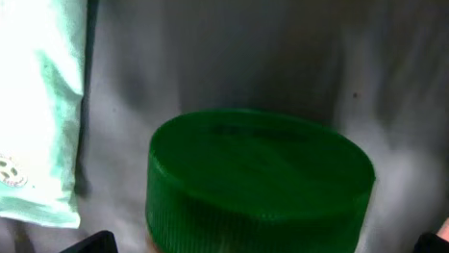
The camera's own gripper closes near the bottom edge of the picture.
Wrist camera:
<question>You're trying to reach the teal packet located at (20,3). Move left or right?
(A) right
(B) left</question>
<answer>B</answer>
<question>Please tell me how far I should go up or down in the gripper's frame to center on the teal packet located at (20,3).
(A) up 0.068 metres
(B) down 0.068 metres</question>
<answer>A</answer>
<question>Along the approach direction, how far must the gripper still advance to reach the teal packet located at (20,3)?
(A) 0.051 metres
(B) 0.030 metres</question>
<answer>B</answer>
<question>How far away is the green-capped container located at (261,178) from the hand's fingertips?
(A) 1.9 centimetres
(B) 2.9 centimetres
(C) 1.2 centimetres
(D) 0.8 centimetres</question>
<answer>B</answer>
